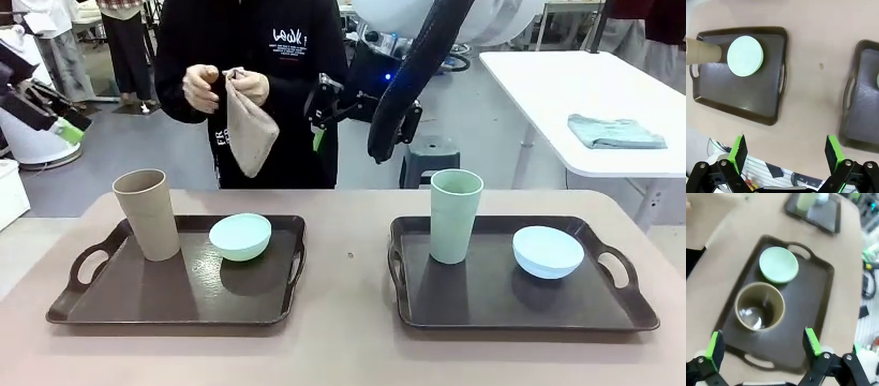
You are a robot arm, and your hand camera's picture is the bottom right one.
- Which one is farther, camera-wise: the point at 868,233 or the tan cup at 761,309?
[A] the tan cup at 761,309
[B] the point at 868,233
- [B]
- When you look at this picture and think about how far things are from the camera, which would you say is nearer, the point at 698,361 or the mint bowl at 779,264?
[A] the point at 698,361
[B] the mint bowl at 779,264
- [A]
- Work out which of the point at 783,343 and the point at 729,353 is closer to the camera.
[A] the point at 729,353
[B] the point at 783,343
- [A]
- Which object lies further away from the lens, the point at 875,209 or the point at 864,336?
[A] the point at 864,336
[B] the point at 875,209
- [B]
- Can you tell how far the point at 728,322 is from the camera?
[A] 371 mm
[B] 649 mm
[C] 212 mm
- [A]
